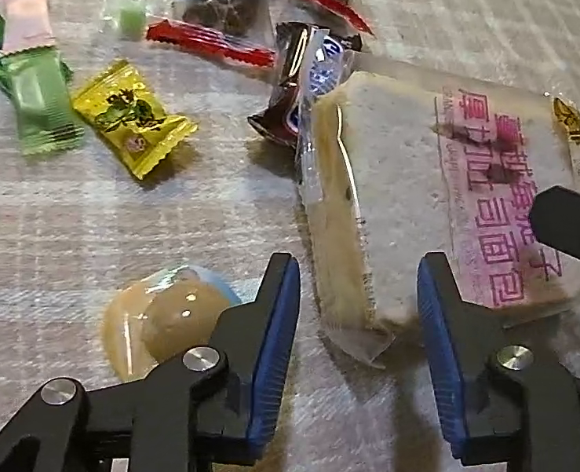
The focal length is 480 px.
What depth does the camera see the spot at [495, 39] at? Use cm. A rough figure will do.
27
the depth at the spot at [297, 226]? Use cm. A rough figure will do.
17
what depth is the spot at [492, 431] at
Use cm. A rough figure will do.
7
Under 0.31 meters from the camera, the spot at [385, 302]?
Yes.
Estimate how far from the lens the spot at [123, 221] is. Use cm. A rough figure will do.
15
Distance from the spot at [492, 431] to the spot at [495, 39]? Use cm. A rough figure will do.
27
